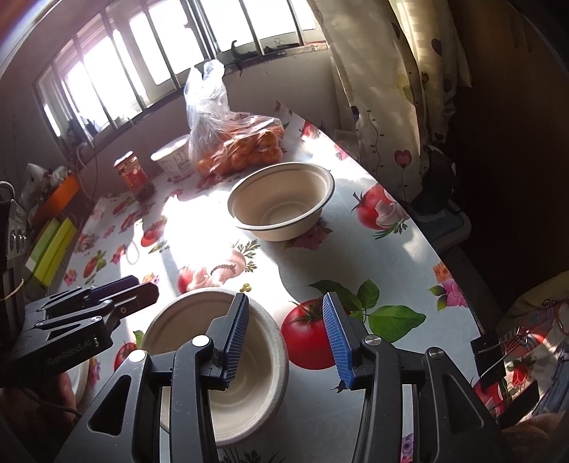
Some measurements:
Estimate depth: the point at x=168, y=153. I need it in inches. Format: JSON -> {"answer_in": 17.1}
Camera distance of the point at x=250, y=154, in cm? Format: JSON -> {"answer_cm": 39.8}
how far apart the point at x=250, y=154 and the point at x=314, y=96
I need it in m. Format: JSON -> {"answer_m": 0.390}
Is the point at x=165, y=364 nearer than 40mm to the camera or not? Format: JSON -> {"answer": false}
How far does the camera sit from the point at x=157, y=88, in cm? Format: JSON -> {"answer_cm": 51.8}
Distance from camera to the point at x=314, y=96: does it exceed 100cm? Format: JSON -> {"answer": false}
